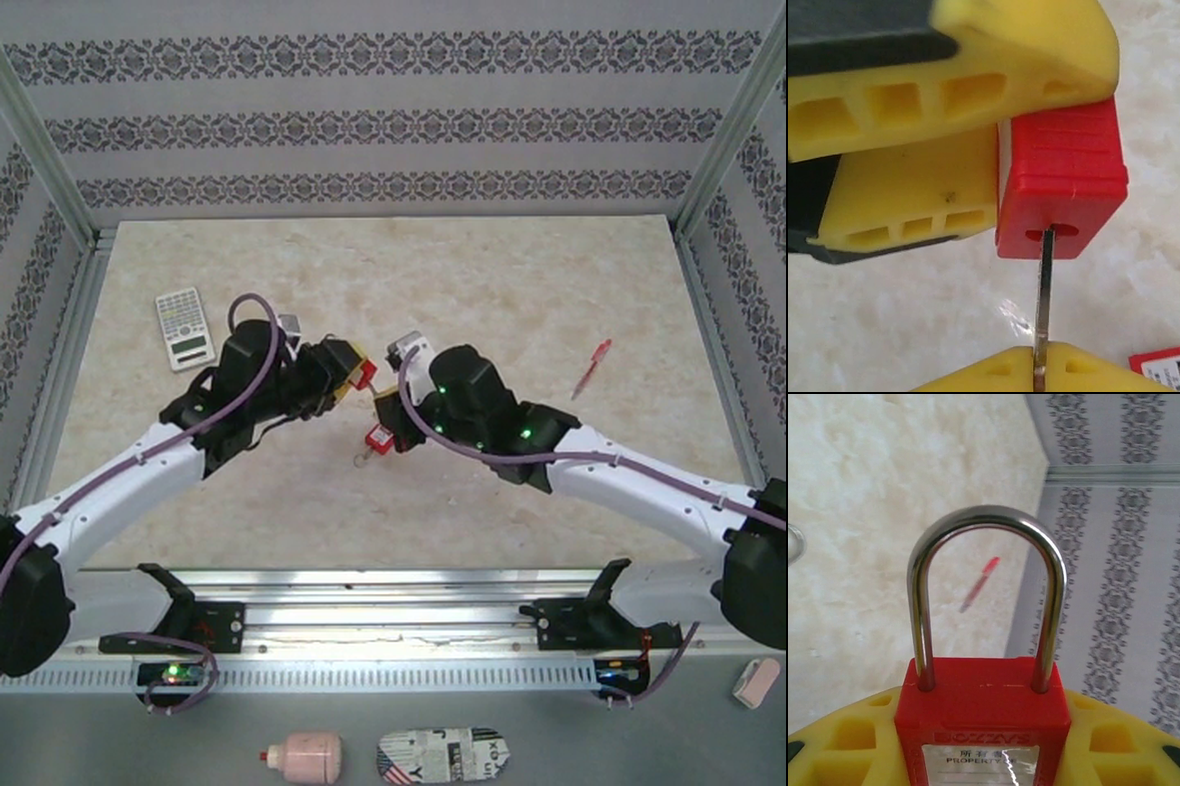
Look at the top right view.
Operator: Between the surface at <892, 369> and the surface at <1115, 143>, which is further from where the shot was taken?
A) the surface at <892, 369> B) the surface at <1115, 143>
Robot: A
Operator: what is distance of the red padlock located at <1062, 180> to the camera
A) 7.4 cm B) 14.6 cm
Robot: A
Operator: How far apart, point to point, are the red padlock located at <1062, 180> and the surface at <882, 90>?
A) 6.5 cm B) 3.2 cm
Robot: B
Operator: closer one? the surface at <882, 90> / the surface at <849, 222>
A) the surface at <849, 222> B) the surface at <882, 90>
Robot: B
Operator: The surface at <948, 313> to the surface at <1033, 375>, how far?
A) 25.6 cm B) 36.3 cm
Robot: A
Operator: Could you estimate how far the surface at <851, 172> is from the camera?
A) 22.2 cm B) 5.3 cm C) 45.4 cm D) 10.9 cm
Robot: D
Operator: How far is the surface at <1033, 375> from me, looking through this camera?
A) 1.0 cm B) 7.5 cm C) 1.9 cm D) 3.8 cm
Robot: B
